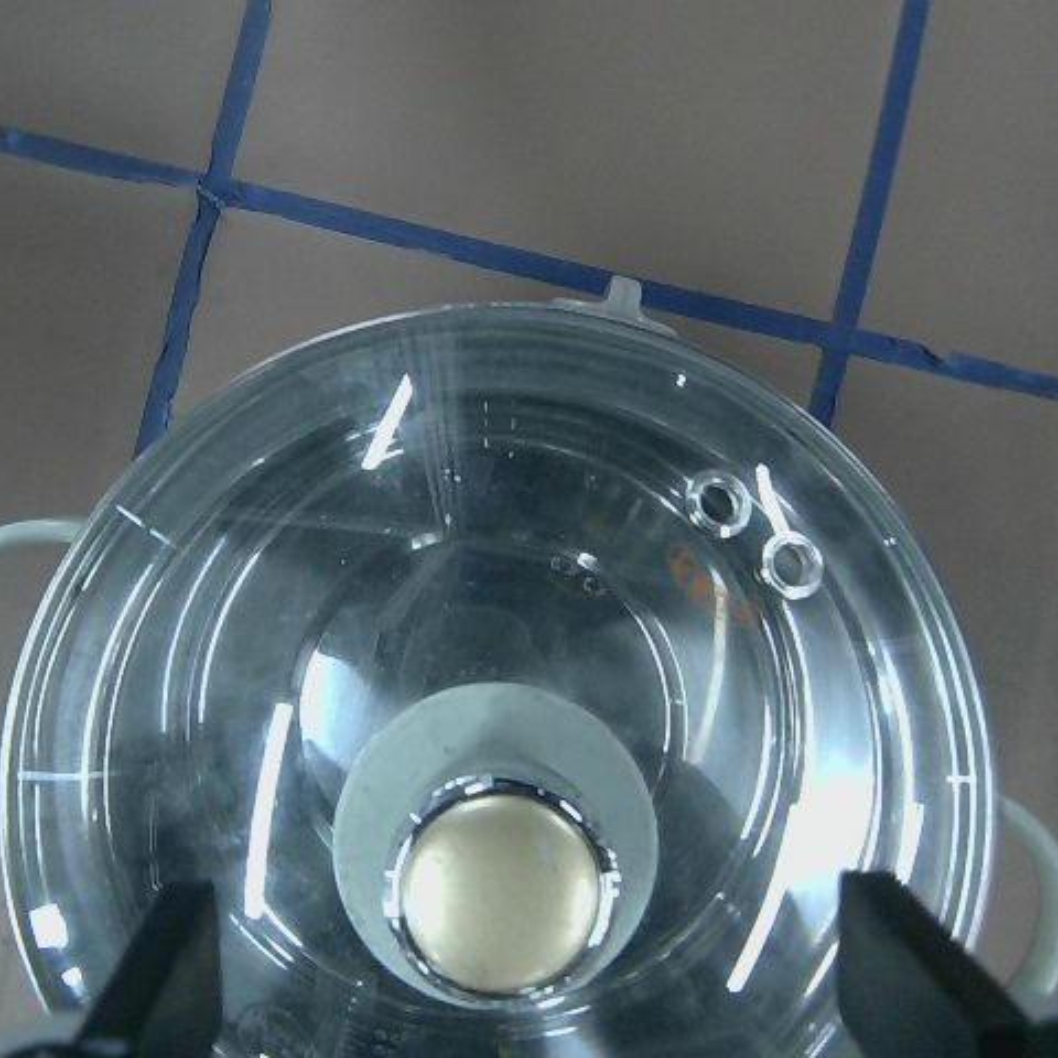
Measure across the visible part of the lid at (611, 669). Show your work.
Real size ≈ 22.8 cm
Edges: (17, 673), (967, 668)
Apparent size = √((967 − 17)² + (673 − 668)²) = 950 px
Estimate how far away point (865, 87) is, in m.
0.38
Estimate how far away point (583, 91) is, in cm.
38.4
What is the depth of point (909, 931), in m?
0.13
